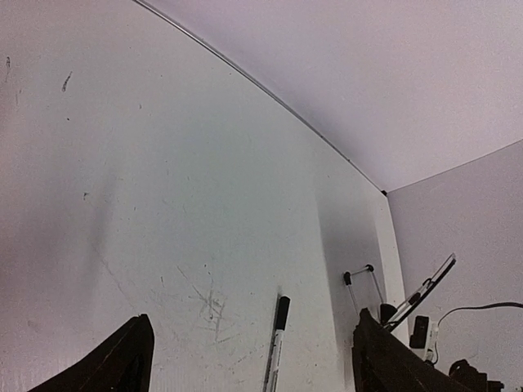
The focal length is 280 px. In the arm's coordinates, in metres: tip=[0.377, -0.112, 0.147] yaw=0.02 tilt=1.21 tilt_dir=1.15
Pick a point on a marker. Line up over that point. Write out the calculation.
Marker: pixel (283, 301)
Going straight down, the gripper lands at: (113, 326)
Gap right in the picture ~ 0.199 m
Gap up in the picture ~ 0.050 m
Picture right, in the arm's axes = (cos(yaw), sin(yaw)) = (cos(0.02), sin(0.02)) = (1.000, 0.020)
Picture up, in the arm's axes = (-sin(yaw), cos(yaw)) = (-0.020, 1.000)
Move = gap right * picture right + gap up * picture up = 0.199 * (1.000, 0.020) + 0.050 * (-0.020, 1.000) = (0.198, 0.054) m
Goal = tip + move = (0.377, -0.112) + (0.198, 0.054) = (0.575, -0.058) m
Distance to move = sqrt(0.198**2 + 0.054**2) = 0.205 m
Lined up to begin with (within 0.02 m)? 0.205 >= 0.02, so no
